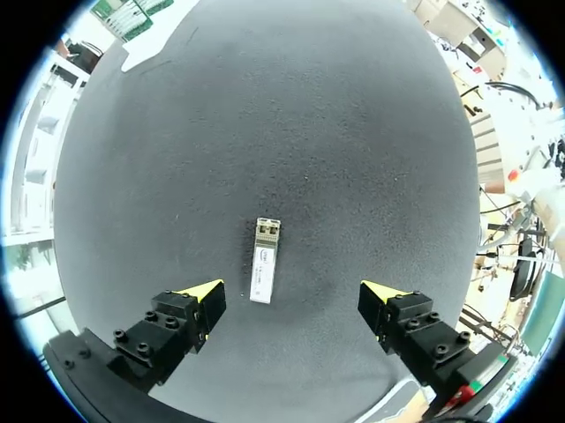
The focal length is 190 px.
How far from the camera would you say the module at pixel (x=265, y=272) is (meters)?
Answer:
0.113
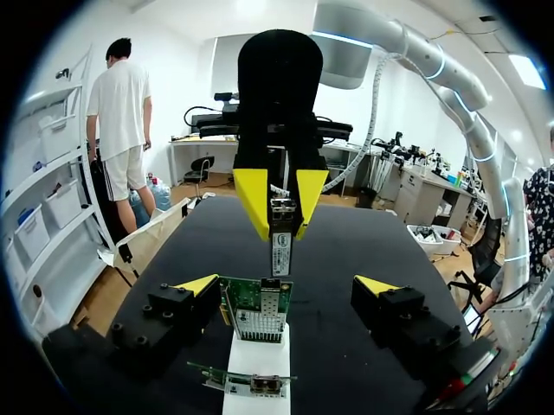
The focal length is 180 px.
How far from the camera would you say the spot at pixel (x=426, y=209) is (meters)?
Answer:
1.533
